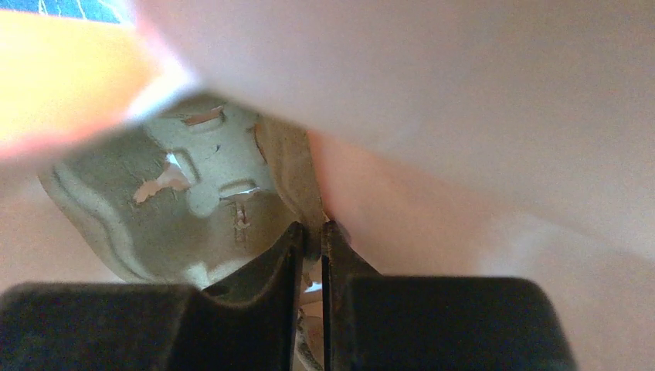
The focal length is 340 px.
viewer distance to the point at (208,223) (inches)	6.7
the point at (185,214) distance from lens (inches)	6.6
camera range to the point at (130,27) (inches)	5.9
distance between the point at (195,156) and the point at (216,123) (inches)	0.8
